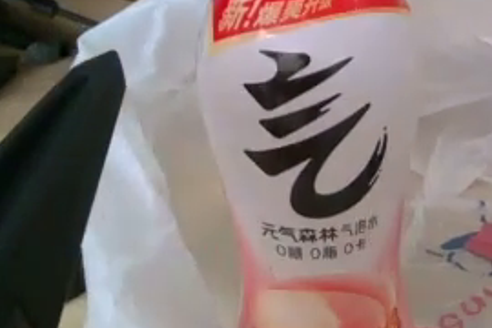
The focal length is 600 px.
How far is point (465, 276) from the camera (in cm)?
29.2
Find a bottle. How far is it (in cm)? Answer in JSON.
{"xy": [307, 82], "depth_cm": 14.4}
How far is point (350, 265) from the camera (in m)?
0.178
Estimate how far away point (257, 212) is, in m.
0.169
